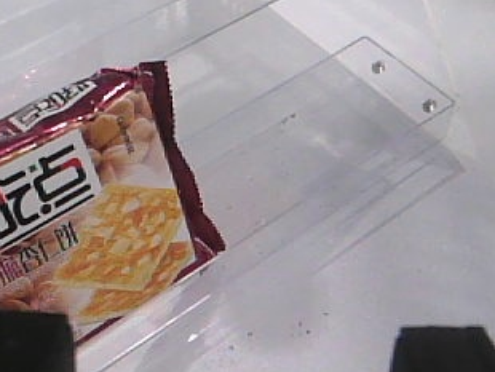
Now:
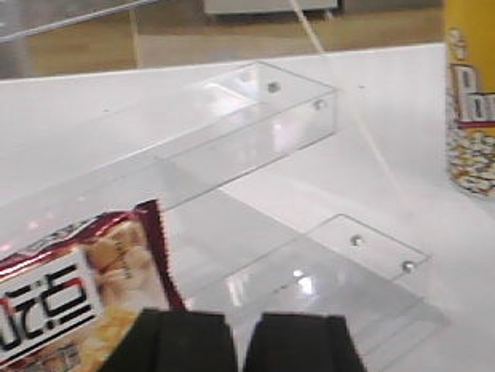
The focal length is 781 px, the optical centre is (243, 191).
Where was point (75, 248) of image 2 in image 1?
[73, 127]
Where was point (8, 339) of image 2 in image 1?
[1, 227]
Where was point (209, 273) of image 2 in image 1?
[213, 93]
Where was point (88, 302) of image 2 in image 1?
[87, 182]
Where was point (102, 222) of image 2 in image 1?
[102, 90]
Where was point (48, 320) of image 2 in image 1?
[44, 204]
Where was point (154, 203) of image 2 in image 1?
[161, 65]
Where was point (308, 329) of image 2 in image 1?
on the gripper
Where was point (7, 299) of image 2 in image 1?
out of view
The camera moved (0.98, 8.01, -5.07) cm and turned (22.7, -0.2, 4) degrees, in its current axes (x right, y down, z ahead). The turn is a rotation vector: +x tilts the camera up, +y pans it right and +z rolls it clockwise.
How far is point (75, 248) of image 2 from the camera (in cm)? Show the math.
In image 1: (73, 127)
Lens distortion: small
Corrected for the turn = (73, 127) rotated by (-22.7, 0.2, -4) degrees = (74, 458)
Disparity in y = 458 - 248 = 210 px
Pixels from centre = 458 - 191 = 267 px
Depth = (focal length * move down - pixels from centre * move ahead) / disparity = (781 * 8.01 - 267 * (-5.07)) / 210 = (6255.81 - (-1353.69)) / 210 = 7609.5 / 210 = 36.2 cm
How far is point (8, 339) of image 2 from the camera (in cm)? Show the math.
In image 1: (1, 227)
Lens distortion: small
Corrected for the turn = (1, 227) rotated by (-22.7, 0.2, -4) degrees = (-7, 580)
Disparity in y = 580 - 339 = 241 px
Pixels from centre = 580 - 191 = 389 px
Depth = (focal length * move down - pixels from centre * move ahead) / disparity = (781 * 8.01 - 389 * (-5.07)) / 241 = (6255.81 - (-1972.23)) / 241 = 8228.04 / 241 = 34.1 cm
